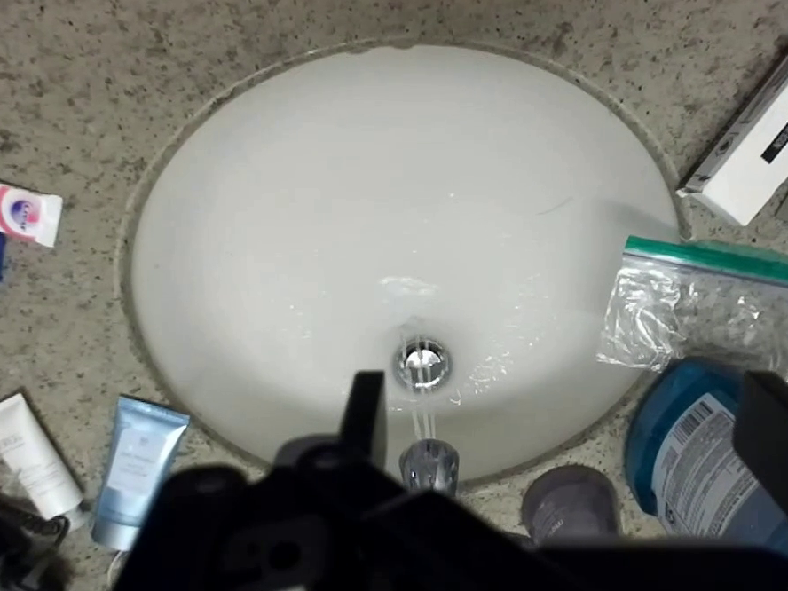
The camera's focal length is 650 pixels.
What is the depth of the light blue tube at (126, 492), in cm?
50.8
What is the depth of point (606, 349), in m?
0.513
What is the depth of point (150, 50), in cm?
43.0
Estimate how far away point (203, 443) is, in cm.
51.2
